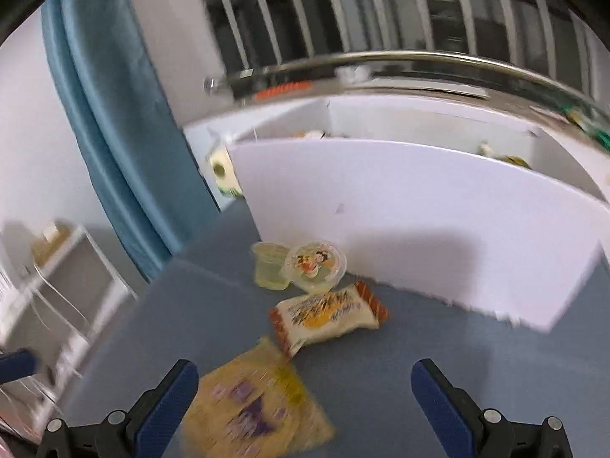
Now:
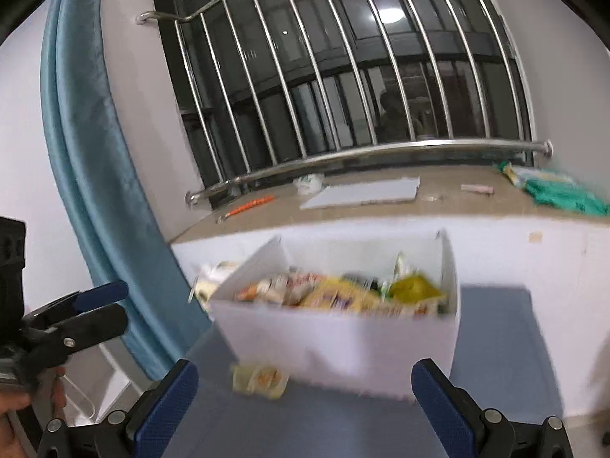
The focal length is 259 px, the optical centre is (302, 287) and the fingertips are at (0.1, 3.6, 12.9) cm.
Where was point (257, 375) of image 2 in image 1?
[294, 259]
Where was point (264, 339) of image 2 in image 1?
[304, 197]
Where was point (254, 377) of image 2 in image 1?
[289, 262]
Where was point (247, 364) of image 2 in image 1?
[277, 243]
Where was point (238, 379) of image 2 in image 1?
[263, 268]
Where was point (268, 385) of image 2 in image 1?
[313, 275]
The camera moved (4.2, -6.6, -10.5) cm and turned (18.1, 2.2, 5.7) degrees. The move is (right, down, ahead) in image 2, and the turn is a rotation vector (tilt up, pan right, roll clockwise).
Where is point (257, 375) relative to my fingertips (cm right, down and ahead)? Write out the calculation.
Same point in image 1: (294, 259)
Lens distortion: too large to triangulate
Depth by eye ~ 30.1 cm
Right of the camera ~ -5.5 cm
Down from the camera ~ 10.7 cm
From the fingertips = (right, down, depth) - fingertips = (-5.5, 10.7, 30.1) - (0.1, 3.6, 12.9) = (-5.6, 7.1, 17.2) cm
Between the fingers? no
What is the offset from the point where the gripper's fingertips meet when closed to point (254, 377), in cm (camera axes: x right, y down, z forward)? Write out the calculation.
Same point in image 1: (289, 262)
Lens distortion: too large to triangulate
Depth by eye ~ 29.9 cm
Right of the camera ~ -5.8 cm
Down from the camera ~ 11.0 cm
From the fingertips = (right, down, depth) - fingertips = (-5.8, 11.0, 29.9) - (0.1, 3.6, 12.9) = (-5.9, 7.4, 17.0) cm
Between the fingers? no
